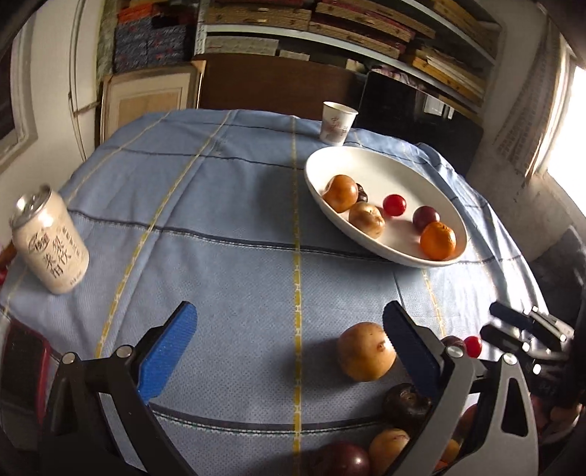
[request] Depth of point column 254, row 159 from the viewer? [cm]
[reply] 34.4 centimetres
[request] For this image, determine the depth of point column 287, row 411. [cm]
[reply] 12.6 centimetres
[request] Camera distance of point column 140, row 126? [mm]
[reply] 377 millimetres
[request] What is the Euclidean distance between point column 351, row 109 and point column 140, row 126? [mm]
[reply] 462 millimetres
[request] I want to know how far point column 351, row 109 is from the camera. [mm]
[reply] 427 millimetres
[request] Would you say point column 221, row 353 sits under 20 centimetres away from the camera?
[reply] yep
